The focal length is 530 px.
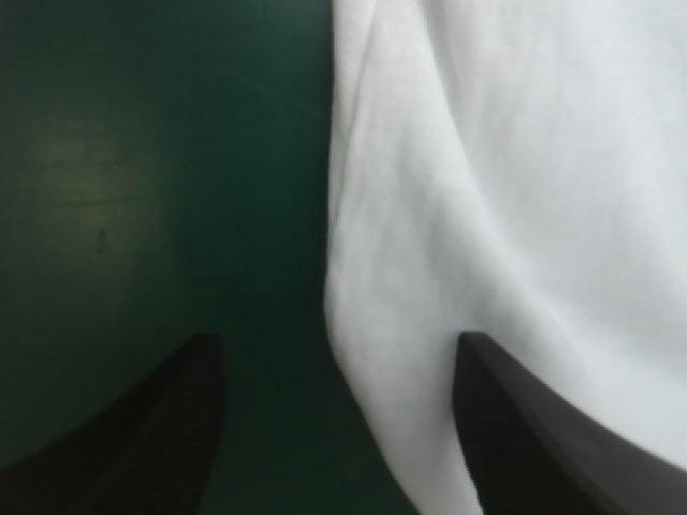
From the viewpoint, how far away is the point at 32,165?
125 millimetres

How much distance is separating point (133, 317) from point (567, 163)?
112 mm

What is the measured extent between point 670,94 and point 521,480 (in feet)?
0.30

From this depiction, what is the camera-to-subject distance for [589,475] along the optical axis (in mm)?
67

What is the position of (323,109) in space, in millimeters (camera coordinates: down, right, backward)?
(-28, -4, -122)

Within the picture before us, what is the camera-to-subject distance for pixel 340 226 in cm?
12.5

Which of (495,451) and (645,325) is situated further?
(645,325)

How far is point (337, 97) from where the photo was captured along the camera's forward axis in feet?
0.39

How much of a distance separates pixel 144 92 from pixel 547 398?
0.339ft

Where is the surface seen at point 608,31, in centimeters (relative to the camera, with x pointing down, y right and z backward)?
(-4.3, 5.8, -11.6)

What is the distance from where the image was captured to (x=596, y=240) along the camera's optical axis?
12.8 cm

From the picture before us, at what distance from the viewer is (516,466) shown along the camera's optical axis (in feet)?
0.28

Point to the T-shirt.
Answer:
(430, 322)

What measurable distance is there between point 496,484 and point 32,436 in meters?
0.12

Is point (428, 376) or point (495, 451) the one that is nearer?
point (495, 451)

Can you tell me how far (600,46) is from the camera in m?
0.12

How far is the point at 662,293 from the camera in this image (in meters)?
0.13
